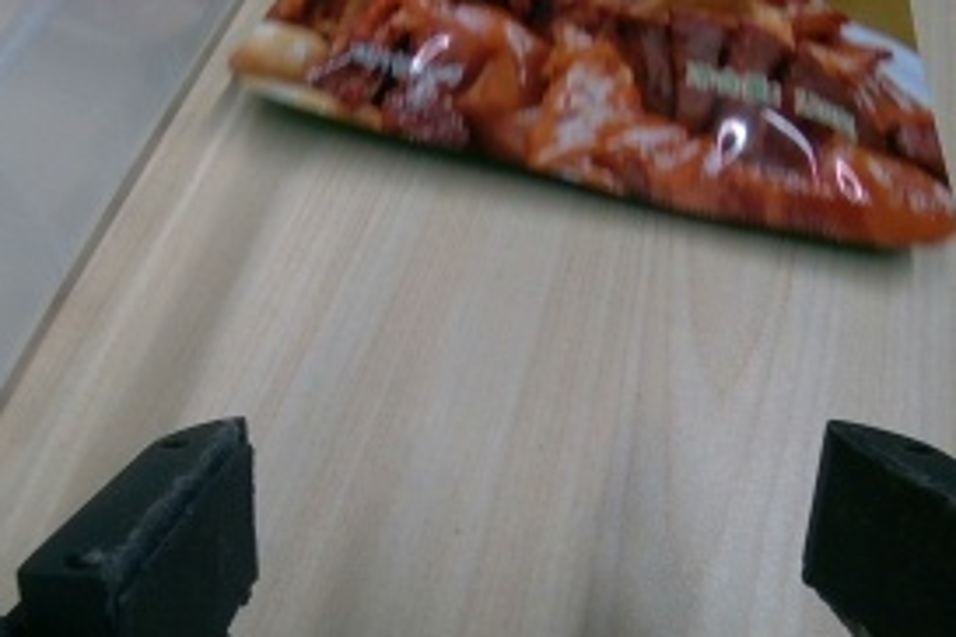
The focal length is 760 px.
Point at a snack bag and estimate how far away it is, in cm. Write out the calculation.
Pixel: (730, 110)
Opposite edges: (355, 122), (933, 122)
Span in pixels = 933 - 355 = 578 px
Actual span ≈ 13.6 cm
Depth = focal length * actual span / span in pixels = 760 * 13.6 / 578 = 17.9 cm
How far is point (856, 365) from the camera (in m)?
0.158
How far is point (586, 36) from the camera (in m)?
0.181
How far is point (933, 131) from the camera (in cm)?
17.8
